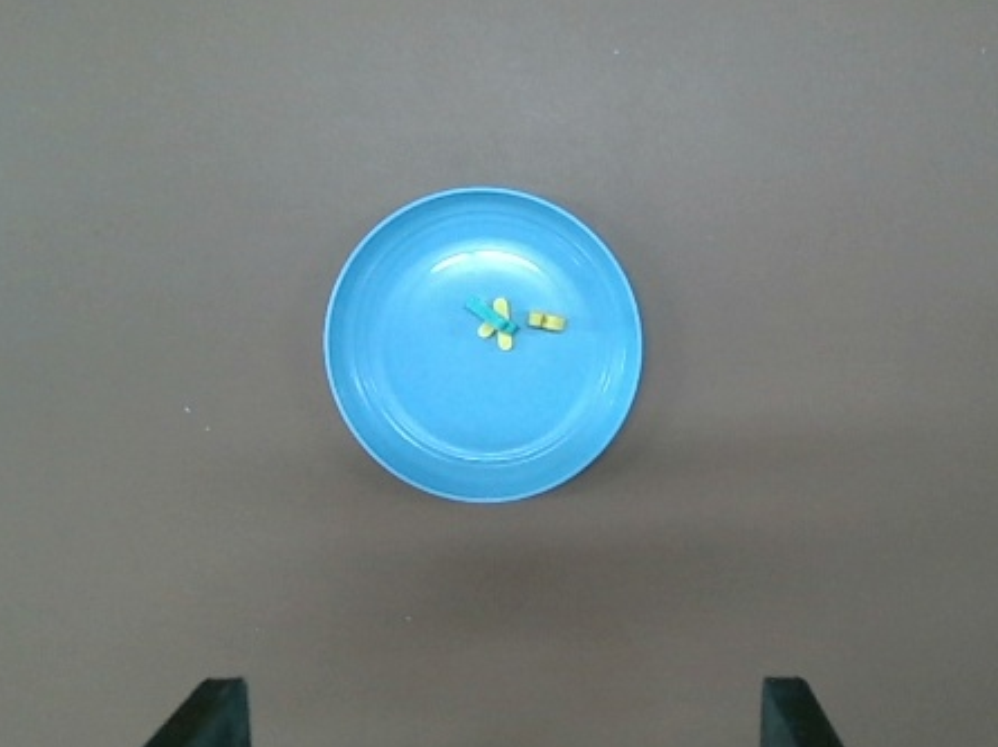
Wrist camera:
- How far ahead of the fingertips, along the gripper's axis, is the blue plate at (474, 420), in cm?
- ~40.0 centimeters.
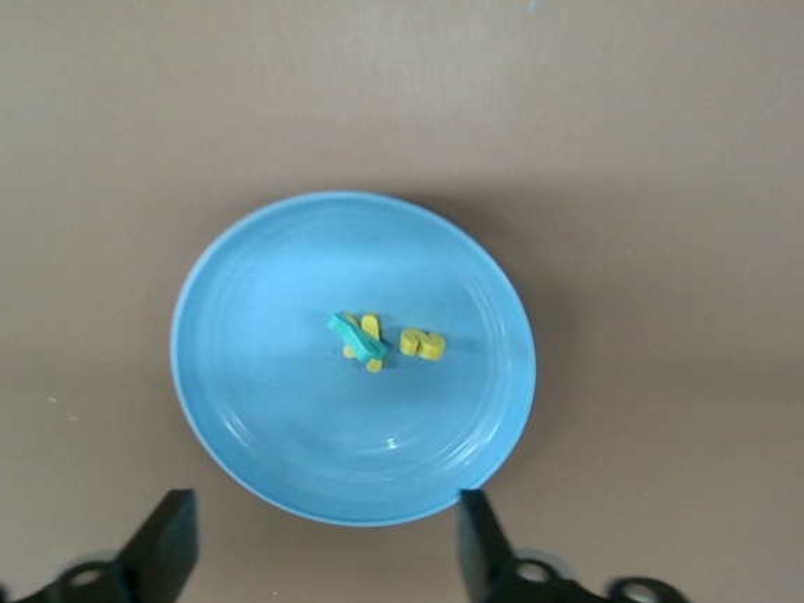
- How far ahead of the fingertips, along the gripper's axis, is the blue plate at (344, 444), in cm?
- ~15.8 centimeters.
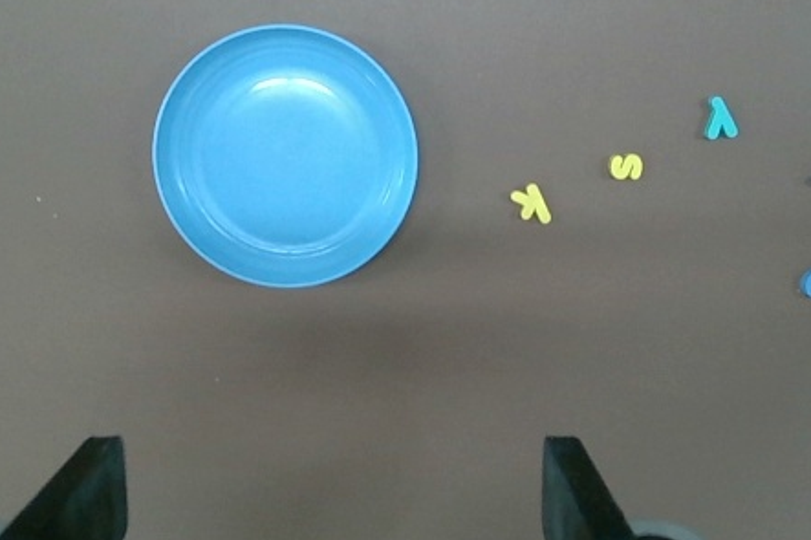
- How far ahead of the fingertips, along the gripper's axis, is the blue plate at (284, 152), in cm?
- ~38.7 centimeters.
